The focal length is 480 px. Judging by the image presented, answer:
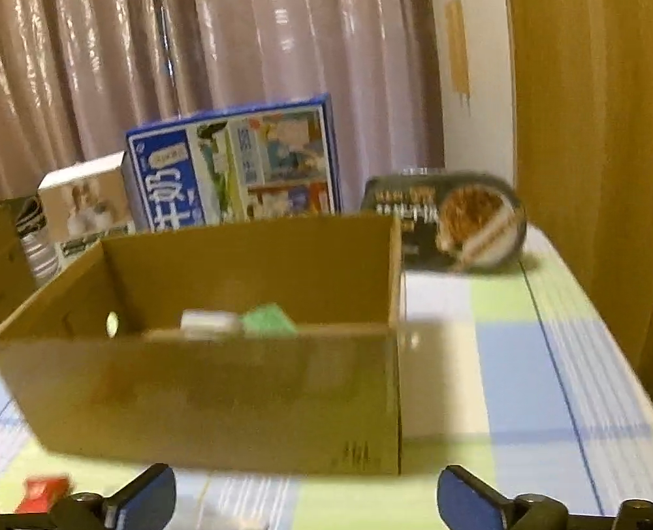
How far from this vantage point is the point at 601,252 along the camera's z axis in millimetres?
739

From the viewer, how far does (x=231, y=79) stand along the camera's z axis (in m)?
1.47

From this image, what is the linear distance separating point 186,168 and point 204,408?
41.3 centimetres

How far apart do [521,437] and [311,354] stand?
193mm

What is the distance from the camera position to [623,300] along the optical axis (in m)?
0.77

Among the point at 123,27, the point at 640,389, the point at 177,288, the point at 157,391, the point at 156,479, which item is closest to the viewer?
the point at 156,479

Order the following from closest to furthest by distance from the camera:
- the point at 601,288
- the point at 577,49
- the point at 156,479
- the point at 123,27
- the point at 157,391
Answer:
the point at 156,479, the point at 157,391, the point at 577,49, the point at 601,288, the point at 123,27

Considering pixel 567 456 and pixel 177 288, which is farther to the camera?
pixel 177 288

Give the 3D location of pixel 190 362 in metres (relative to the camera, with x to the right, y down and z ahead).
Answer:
(-0.087, 0.061, 0.299)

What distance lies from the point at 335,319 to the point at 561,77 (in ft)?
1.66

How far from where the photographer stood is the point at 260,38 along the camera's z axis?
144.2 centimetres

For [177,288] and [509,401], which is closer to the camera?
[509,401]

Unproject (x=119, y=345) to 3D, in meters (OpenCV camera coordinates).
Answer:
(-0.137, 0.050, 0.302)

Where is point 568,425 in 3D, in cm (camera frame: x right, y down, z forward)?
(20.1, 12.3, 35.2)

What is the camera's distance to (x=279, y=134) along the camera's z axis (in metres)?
0.61

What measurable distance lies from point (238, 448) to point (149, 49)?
1.46 m

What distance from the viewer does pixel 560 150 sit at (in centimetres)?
68.3

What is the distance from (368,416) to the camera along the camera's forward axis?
302mm

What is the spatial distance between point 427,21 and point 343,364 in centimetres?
135.6

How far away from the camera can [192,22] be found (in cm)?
139.8

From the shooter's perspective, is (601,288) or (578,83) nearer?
(578,83)

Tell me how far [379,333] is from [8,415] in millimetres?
431

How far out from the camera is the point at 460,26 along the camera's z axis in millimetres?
937
